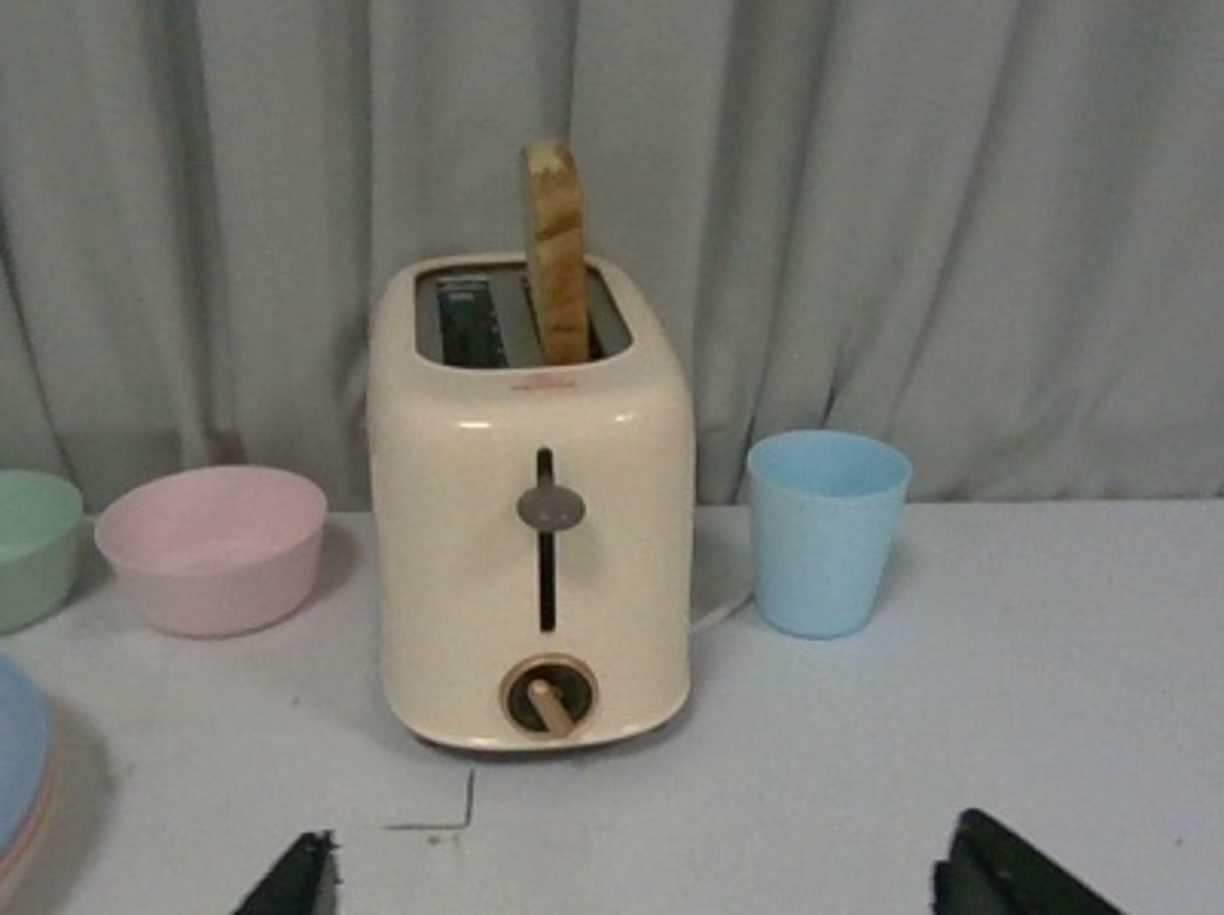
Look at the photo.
If each had a box made to fit it snugly and you swapped their boxes, which would rattle around loosely, the light blue cup at (834, 574) or the cream toaster at (529, 483)? the light blue cup
If a tool sweeps the light blue cup at (834, 574) rightward in the camera image, does the light blue cup at (834, 574) get closer to the cream toaster at (529, 483)? no
If one person said the cream toaster at (529, 483) is left of the light blue cup at (834, 574) and another said the light blue cup at (834, 574) is left of the cream toaster at (529, 483), which claim would be wrong, the first claim or the second claim? the second claim
If a gripper carried one of them right in front of its camera, which would leave more of the scene visible, the cream toaster at (529, 483) or the light blue cup at (834, 574)? the light blue cup
